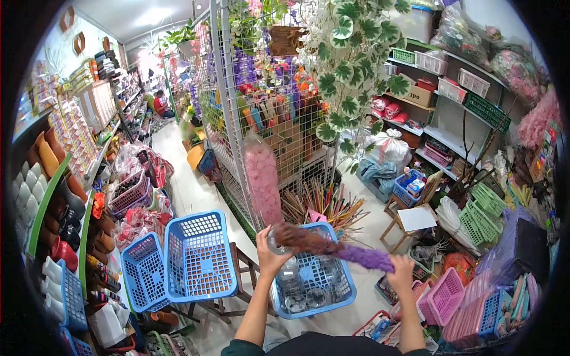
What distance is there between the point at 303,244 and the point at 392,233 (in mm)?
1630

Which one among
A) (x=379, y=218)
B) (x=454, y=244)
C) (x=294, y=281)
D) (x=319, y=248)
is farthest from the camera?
(x=379, y=218)

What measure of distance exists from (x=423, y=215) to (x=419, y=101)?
128.1cm

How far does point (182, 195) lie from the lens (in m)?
2.016

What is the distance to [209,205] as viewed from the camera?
1.940m

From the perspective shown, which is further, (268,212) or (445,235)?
(445,235)

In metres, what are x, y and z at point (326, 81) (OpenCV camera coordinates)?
(0.119, -0.303, 0.518)

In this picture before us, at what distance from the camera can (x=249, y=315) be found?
0.361 metres

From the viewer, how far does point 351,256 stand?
428mm

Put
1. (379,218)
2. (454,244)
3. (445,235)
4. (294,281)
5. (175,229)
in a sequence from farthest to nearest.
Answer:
(379,218) > (445,235) > (454,244) > (175,229) > (294,281)

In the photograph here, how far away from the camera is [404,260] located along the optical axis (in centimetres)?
40.8

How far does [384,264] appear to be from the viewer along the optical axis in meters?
0.395

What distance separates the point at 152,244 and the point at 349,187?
1935 millimetres

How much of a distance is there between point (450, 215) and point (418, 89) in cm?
139.4

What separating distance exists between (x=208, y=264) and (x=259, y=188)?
0.450 meters

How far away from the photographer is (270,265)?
1.453ft

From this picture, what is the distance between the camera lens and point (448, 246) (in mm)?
1071

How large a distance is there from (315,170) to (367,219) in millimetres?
898

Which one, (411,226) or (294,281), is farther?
(411,226)

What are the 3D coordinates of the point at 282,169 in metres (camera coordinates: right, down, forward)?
(-0.038, -0.043, 1.134)

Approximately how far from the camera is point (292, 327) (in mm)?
1031

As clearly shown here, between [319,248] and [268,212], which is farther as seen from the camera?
[268,212]

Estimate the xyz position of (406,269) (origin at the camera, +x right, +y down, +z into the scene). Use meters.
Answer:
(0.321, 0.256, 0.373)
